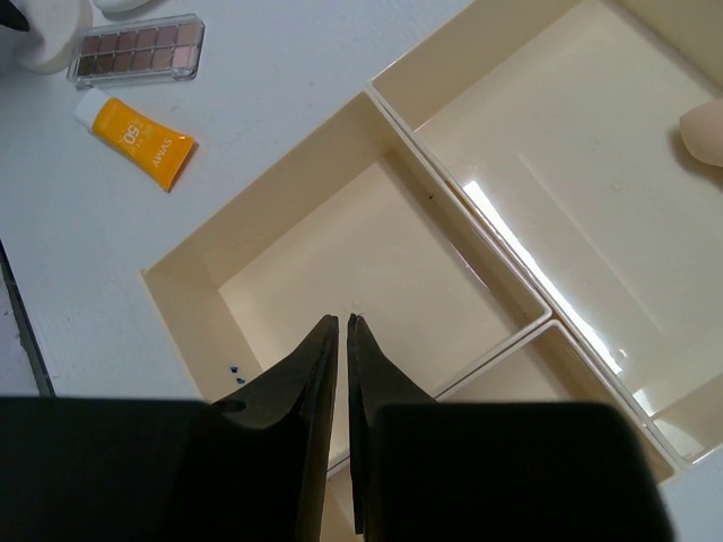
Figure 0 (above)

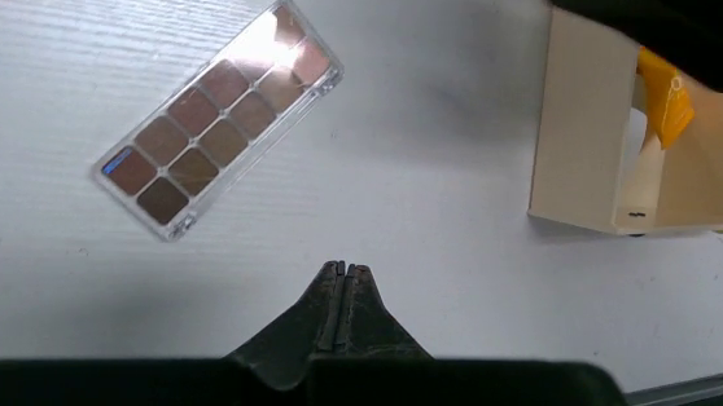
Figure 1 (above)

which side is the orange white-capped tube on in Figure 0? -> left
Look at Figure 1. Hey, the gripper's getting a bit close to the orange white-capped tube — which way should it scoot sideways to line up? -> right
